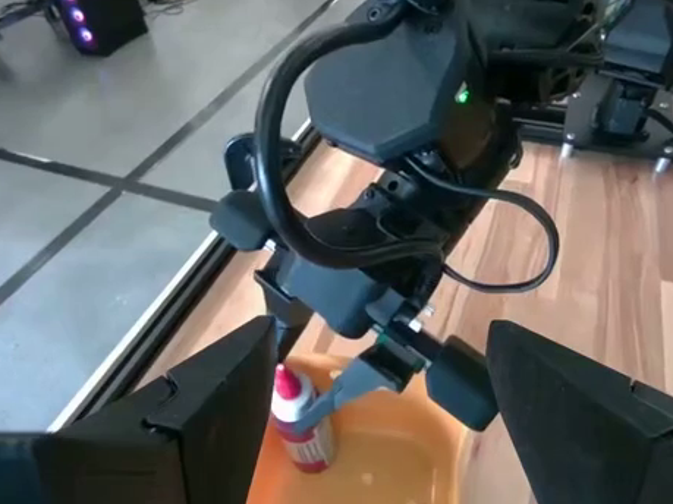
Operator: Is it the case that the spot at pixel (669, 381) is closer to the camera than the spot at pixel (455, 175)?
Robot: no
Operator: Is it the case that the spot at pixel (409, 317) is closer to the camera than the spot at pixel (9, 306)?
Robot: yes
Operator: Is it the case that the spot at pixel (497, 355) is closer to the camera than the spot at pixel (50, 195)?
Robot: yes
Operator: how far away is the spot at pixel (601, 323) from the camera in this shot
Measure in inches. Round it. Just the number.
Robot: 16
